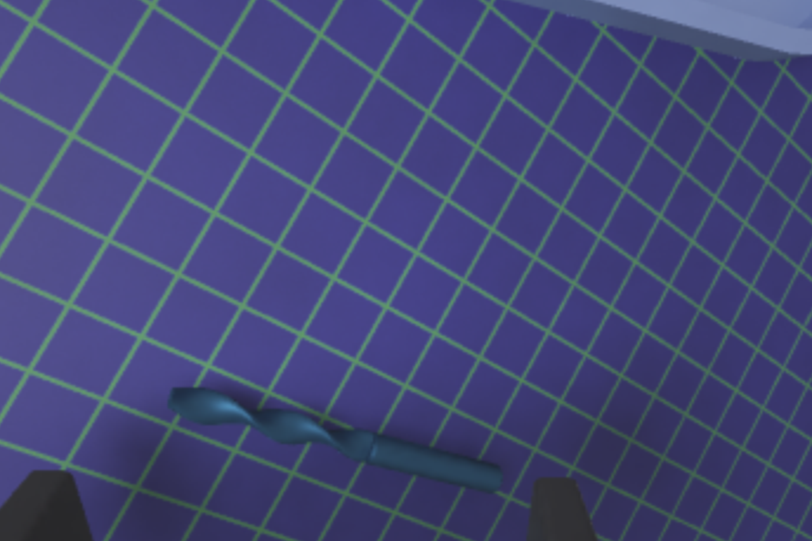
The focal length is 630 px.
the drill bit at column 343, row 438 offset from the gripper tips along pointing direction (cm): 3.6
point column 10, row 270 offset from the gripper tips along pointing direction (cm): 3.0
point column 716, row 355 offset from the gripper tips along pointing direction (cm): 9.5
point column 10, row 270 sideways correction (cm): 6.9 left
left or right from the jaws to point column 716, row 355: right
